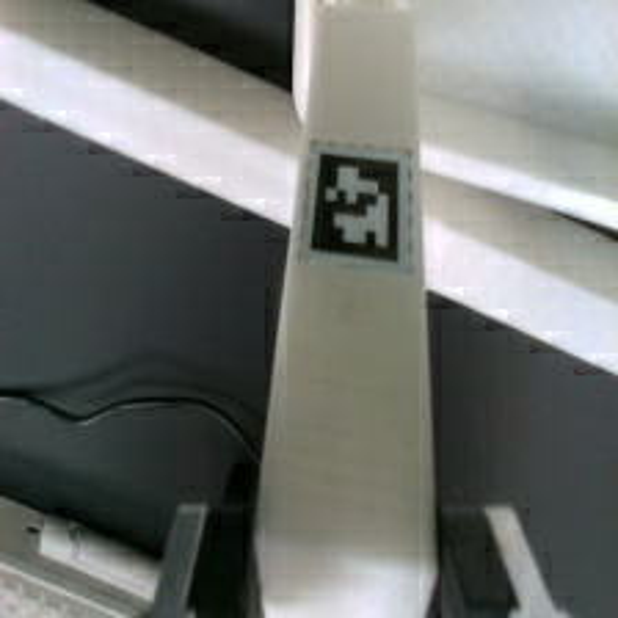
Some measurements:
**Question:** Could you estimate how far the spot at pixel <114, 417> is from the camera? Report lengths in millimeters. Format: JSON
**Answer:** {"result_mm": 320}

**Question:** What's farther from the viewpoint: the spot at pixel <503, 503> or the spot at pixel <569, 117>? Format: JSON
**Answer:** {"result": "spot at pixel <503, 503>"}

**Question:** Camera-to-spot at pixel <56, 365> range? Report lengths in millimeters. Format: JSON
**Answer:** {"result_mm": 306}

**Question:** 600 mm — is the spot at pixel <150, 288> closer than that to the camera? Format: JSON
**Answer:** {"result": true}

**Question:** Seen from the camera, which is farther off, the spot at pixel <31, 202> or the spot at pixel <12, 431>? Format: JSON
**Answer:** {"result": "spot at pixel <12, 431>"}

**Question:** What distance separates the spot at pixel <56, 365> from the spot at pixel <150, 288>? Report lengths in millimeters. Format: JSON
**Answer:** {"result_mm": 96}

